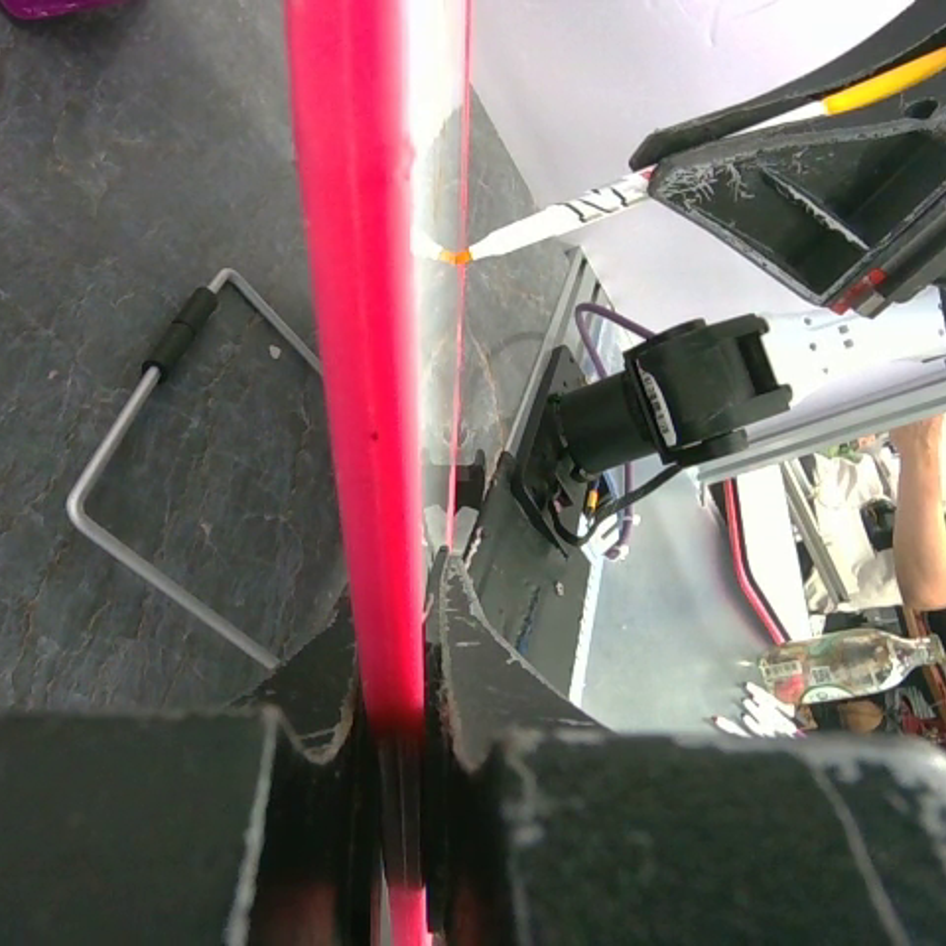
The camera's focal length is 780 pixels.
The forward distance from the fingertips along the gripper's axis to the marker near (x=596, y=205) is 15.4 cm.
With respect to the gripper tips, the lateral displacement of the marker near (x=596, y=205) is 6.4 cm right.
